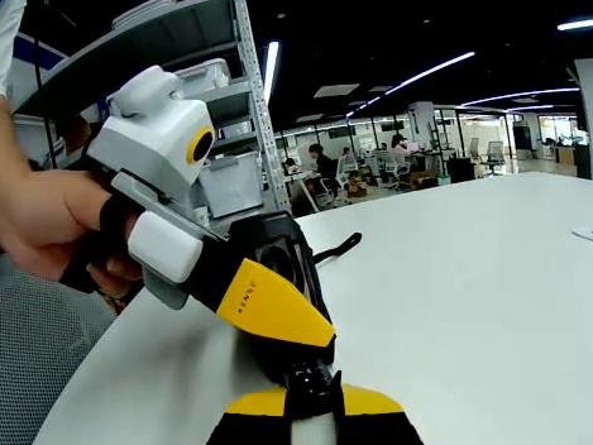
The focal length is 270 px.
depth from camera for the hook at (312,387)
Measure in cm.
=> 10.2cm or so.
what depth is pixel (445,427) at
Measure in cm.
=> 7.3cm.
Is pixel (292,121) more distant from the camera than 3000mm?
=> yes
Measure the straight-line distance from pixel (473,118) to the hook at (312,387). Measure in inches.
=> approx 266.0in
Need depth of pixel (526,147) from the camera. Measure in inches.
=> It's about 167.9in away.
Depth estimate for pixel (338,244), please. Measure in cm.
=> Depth: 34.5cm.
